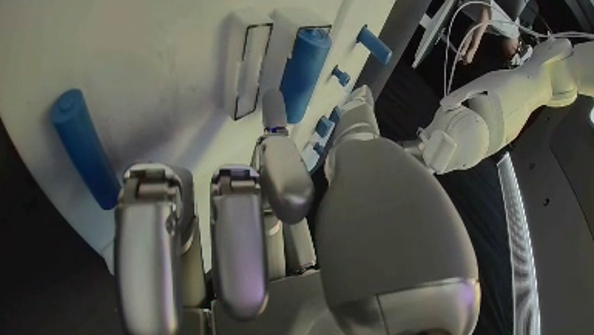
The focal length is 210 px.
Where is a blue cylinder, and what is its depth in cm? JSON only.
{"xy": [310, 51], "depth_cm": 12.4}
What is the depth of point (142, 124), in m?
0.083
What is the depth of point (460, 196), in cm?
167.9
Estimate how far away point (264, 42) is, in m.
0.109
